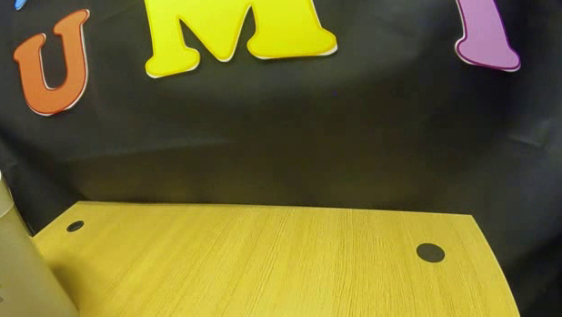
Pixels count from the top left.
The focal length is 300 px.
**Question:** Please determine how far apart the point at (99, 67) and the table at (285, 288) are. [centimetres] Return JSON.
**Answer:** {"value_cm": 64.4}

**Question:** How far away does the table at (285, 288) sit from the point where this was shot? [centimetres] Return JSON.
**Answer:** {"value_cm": 41.3}

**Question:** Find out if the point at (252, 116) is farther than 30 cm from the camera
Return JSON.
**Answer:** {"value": true}

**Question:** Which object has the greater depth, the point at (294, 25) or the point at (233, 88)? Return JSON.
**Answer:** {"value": "point at (233, 88)"}

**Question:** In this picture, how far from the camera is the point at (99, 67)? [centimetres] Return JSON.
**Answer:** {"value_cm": 54.4}

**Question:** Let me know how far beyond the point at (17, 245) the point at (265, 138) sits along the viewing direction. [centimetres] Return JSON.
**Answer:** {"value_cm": 32.2}

